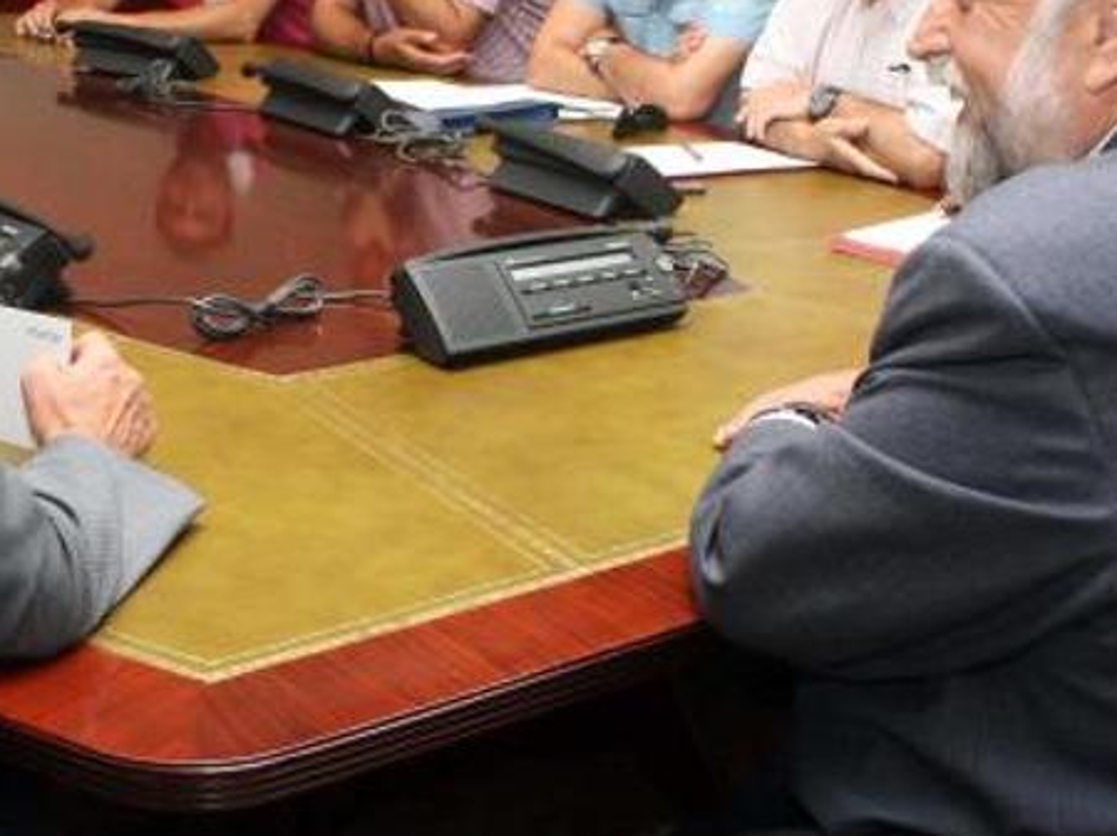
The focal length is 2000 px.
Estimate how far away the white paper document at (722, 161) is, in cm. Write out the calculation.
Edge pixels: (629, 147), (815, 166)
True span across the line of sight ≈ 28.3 cm
Span in the image = √((815 − 629)² + (166 − 147)²) = 187 px
Depth = focal length × true span ÷ span in the image = 2000 × 28.3 ÷ 187 = 302.7 cm
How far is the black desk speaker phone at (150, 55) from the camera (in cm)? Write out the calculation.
Edge pixels: (70, 44), (217, 66)
True span across the line of sight ≈ 27.9 cm
Span in the image = √((217 − 70)² + (66 − 44)²) = 149 px
Depth = focal length × true span ÷ span in the image = 2000 × 27.9 ÷ 149 = 374.5 cm
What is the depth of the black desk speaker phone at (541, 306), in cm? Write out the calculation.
Edge pixels: (398, 326), (681, 272)
True span across the line of sight ≈ 29.4 cm
Span in the image = √((681 − 398)² + (326 − 272)²) = 288 px
Depth = focal length × true span ÷ span in the image = 2000 × 29.4 ÷ 288 = 204.2 cm
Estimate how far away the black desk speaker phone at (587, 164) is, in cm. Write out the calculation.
Edge pixels: (493, 146), (681, 204)
True span across the line of sight ≈ 25.9 cm
Span in the image = √((681 − 493)² + (204 − 146)²) = 197 px
Depth = focal length × true span ÷ span in the image = 2000 × 25.9 ÷ 197 = 262.9 cm
